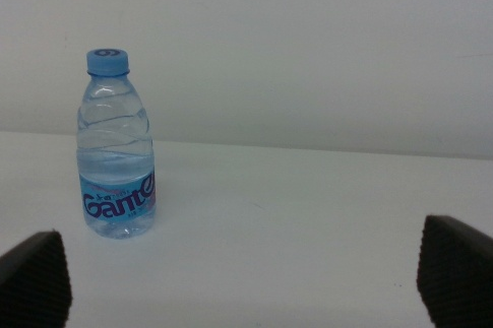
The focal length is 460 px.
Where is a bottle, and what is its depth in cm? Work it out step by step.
Location: (113, 136)
Edge pixels: (111, 48), (118, 238)
Size in pixels = sqrt((118 - 111)**2 + (238 - 48)**2) = 190 px
Physical size ~ 17.1 cm
Distance = focal length * physical size / size in pixels = 460 * 17.1 / 190 = 41.4 cm
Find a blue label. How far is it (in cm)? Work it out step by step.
Location: (116, 202)
Edge pixels: (82, 199), (154, 196)
Size in pixels = sqrt((154 - 82)**2 + (199 - 196)**2) = 72 px
Physical size ~ 6.4 cm
Distance = focal length * physical size / size in pixels = 460 * 6.4 / 72 = 40.9 cm
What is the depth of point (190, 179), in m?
0.531
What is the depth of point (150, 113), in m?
0.645
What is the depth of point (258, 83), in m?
0.621
